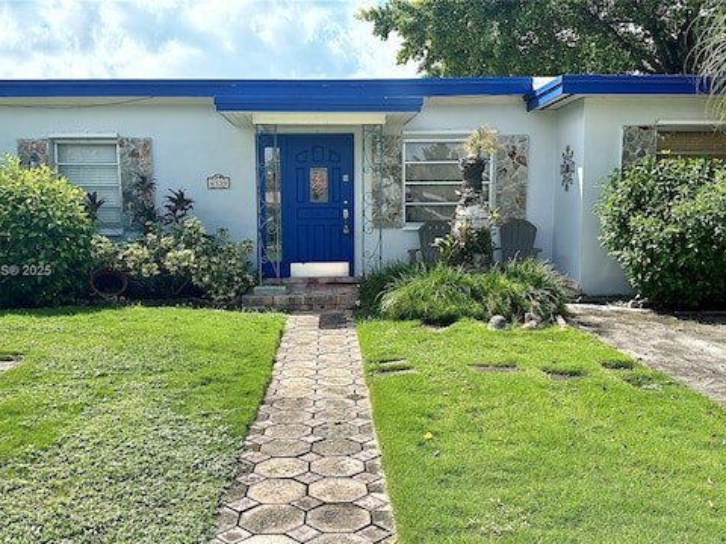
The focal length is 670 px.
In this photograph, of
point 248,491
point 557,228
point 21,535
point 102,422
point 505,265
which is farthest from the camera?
point 557,228

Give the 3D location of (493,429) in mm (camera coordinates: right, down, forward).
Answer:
(793, 960, 4102)

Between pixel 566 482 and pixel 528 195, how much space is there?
716 cm

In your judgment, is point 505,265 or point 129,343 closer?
point 129,343

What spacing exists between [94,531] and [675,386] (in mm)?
4132

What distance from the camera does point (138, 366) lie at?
17.9ft

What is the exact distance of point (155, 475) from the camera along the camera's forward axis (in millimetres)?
3461

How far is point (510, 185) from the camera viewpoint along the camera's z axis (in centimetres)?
1001

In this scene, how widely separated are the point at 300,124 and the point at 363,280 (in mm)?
2324

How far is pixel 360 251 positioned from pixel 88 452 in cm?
667

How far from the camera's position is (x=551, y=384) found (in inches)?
199

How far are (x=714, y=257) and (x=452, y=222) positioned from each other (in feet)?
9.92

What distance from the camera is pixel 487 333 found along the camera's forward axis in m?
6.71

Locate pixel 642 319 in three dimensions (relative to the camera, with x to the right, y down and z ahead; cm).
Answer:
(318, 54, 775)

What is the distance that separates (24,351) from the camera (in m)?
5.92

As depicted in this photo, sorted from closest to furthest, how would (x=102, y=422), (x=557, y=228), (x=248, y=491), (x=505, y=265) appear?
1. (x=248, y=491)
2. (x=102, y=422)
3. (x=505, y=265)
4. (x=557, y=228)

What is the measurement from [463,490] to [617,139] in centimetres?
693

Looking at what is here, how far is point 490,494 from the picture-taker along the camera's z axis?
325 centimetres

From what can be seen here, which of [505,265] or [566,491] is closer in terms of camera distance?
[566,491]

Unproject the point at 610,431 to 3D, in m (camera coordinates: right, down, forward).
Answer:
(1.49, 0.96, 4.09)

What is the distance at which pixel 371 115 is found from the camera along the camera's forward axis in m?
8.60

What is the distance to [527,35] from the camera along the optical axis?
15935 millimetres
